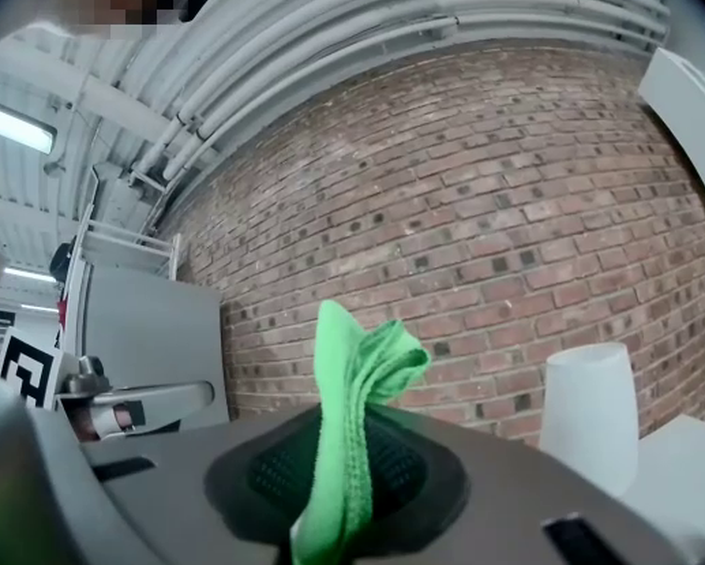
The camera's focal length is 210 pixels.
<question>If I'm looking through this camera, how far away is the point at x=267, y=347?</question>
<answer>Around 28 in.</answer>
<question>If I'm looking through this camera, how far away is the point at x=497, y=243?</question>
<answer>Around 19 in.</answer>
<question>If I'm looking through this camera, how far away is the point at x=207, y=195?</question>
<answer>Around 47 in.</answer>
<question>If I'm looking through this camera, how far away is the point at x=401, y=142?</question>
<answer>Around 26 in.</answer>
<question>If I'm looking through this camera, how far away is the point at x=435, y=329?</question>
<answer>Around 20 in.</answer>
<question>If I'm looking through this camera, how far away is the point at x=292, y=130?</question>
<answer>Around 38 in.</answer>
